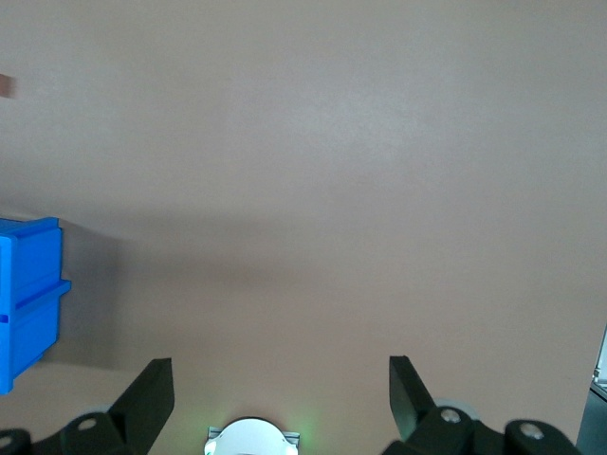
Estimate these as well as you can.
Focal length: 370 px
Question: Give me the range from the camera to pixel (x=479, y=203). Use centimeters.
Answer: About 66.3cm

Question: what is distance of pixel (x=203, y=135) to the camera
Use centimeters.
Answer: About 63.4cm

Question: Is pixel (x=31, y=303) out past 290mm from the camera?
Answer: Yes

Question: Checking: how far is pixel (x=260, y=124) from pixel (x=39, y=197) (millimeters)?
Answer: About 417mm

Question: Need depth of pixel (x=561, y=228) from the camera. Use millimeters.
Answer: About 674mm

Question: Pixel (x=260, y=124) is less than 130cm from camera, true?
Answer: Yes

